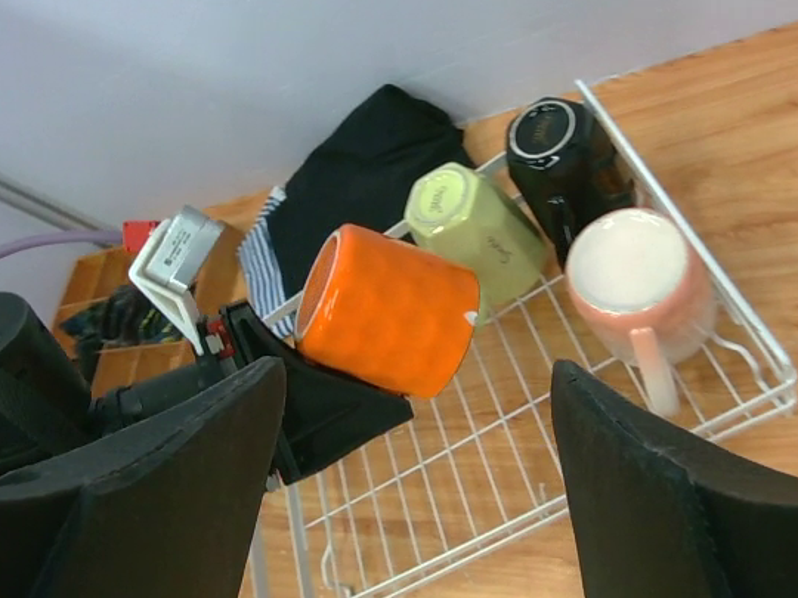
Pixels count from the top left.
Should the hand be moved left or right to match up with the mug at (640, 287)?
Answer:
right
Should the hand be moved left or right to match up with the dish rack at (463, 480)?
Answer:
right
Report the distance the mug at (640, 287) lies ahead of the fingertips along the gripper's heading. I need it in cm. Number only.
Answer:
14.7
After going 20 centimeters forward, am I still short of the dish rack?
Answer:
Nope
